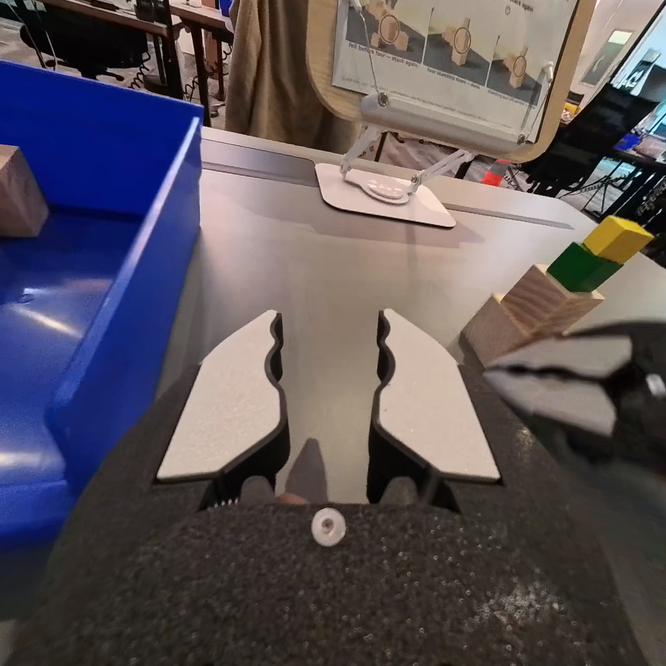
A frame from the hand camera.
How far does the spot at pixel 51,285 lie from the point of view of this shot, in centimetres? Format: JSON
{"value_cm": 20.7}
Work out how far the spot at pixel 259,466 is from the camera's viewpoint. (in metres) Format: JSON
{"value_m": 0.068}
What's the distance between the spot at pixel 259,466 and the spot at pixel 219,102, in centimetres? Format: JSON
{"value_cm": 394.8}
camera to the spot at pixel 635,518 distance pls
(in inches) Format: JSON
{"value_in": 7.6}
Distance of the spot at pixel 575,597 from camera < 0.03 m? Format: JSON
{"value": false}
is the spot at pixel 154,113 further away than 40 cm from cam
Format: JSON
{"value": false}
